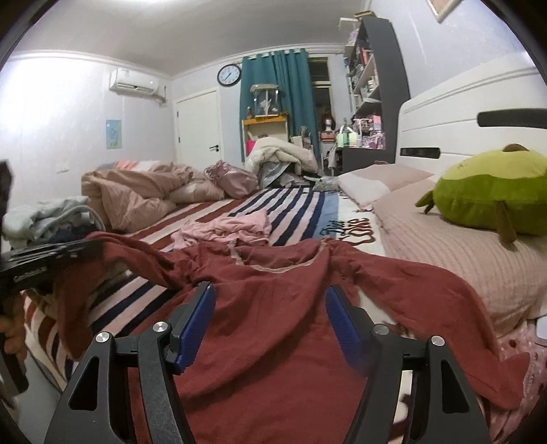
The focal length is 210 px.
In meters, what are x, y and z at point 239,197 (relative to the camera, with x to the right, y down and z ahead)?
(-0.160, -0.193, 1.165)

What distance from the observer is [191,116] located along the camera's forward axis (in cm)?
305.5

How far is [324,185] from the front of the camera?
3.945 ft

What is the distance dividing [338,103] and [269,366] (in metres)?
3.25

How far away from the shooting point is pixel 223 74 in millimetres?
2677

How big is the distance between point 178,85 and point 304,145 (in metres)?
2.59

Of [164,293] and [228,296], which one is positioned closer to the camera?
[228,296]

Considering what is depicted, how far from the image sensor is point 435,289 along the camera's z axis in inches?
7.75

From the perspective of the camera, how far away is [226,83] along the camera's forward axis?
8.959 ft

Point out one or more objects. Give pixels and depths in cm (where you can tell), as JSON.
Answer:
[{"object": "green plush toy", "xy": [492, 195]}, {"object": "crumpled pink garment", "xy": [226, 229], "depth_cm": 58.3}, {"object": "rumpled beige duvet", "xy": [137, 191], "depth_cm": 78.1}, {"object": "pinkish ribbed pillow", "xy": [462, 246]}, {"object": "white headboard", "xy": [444, 113]}]

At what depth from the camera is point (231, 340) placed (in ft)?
0.76

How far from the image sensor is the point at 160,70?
2.47 m

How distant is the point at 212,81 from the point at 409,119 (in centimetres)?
314.1

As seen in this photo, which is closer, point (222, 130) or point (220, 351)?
point (220, 351)

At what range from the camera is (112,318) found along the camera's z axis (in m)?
0.27

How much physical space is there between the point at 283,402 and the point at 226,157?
338.6 centimetres

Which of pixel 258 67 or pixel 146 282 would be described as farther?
pixel 258 67

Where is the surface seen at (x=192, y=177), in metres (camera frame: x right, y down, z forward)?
(-0.453, -0.327, 1.170)
